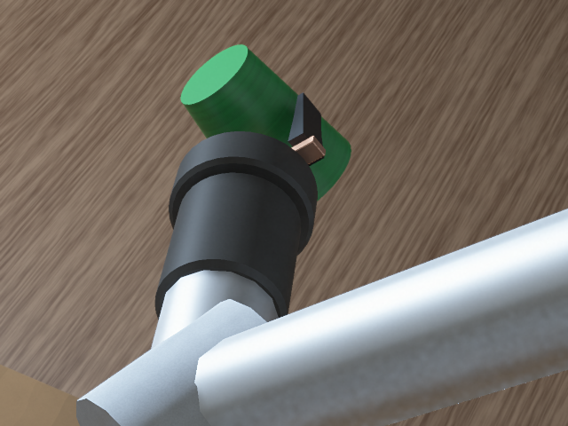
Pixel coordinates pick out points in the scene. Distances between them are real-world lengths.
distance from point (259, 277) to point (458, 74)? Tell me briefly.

Roughly 2.17 meters.

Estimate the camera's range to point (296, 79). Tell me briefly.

About 2.77 meters.

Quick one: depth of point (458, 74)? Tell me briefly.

I'd say 2.77 meters.

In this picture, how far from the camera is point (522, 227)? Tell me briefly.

Approximately 0.52 meters.

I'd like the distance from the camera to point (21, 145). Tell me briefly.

Around 2.66 meters.

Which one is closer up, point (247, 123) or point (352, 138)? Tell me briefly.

Point (247, 123) is the nearer one.

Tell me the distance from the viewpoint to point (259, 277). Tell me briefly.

0.65 meters, roughly.

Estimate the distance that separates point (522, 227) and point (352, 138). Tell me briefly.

~2.14 meters

